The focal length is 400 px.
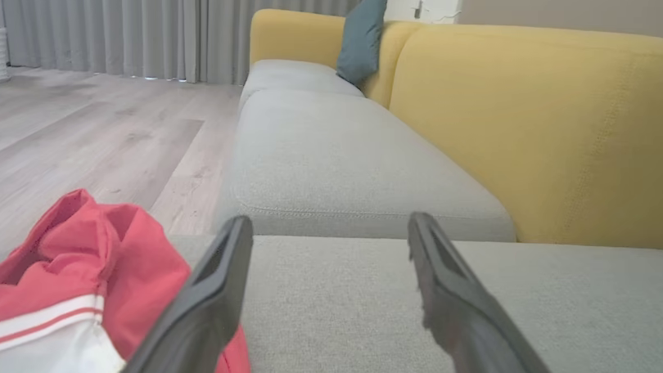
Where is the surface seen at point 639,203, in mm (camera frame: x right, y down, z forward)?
(539, 29, 688)

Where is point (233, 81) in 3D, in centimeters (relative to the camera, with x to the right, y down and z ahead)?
(-90.1, -97.3, 368.7)

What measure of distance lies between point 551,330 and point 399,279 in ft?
0.495

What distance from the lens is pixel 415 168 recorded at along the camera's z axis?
33.47 inches

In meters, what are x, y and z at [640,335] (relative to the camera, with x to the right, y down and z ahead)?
(0.302, 0.146, 0.380)

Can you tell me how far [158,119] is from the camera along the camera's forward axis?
230.1 centimetres

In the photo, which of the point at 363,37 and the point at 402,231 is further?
the point at 363,37

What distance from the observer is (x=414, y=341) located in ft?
1.123

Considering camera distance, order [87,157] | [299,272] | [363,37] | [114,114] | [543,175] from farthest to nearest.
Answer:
1. [114,114]
2. [363,37]
3. [87,157]
4. [543,175]
5. [299,272]

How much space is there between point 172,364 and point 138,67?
3981 mm

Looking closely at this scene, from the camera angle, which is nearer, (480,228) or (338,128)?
(480,228)

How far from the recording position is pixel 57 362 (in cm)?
19.8

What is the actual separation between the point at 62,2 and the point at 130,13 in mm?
548

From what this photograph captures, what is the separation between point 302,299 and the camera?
382mm

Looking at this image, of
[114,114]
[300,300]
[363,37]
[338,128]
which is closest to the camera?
[300,300]

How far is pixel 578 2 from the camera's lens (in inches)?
44.05

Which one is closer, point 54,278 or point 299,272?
point 54,278

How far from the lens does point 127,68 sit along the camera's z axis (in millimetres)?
3487

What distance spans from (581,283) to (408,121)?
1049 millimetres

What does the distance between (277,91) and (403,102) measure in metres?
0.487

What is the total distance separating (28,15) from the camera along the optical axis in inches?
127.28

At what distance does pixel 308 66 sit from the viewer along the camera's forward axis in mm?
2368

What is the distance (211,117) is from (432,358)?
7.813ft
